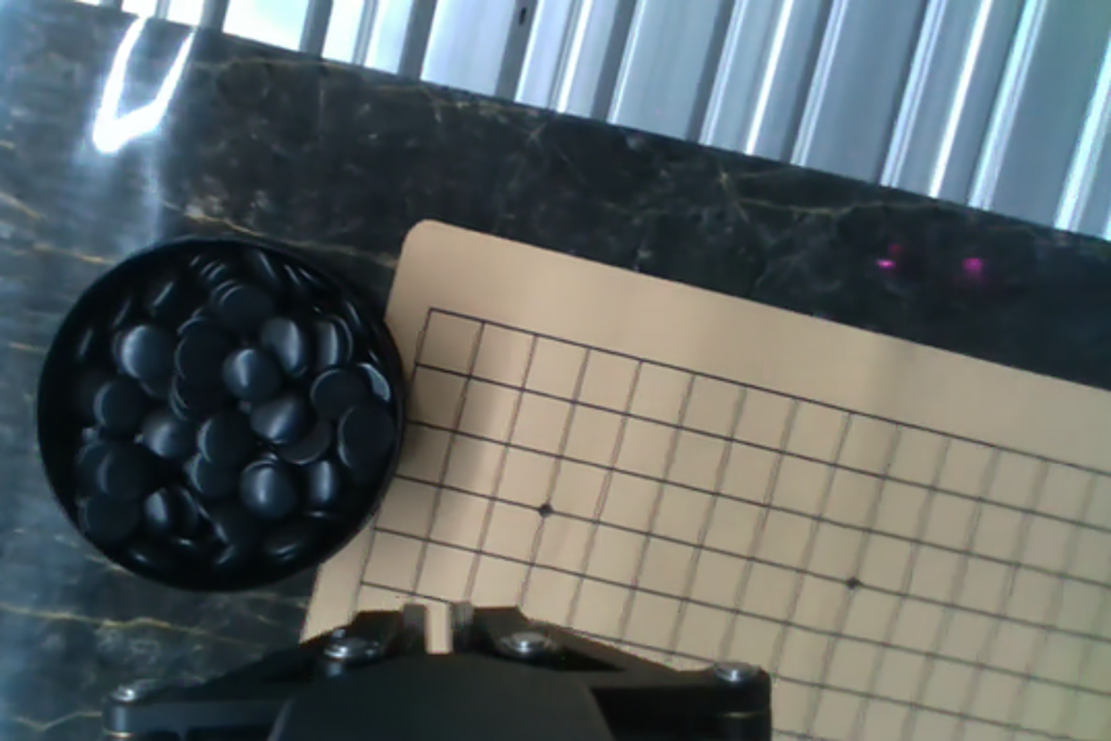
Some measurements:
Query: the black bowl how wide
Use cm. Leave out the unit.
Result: 12.9
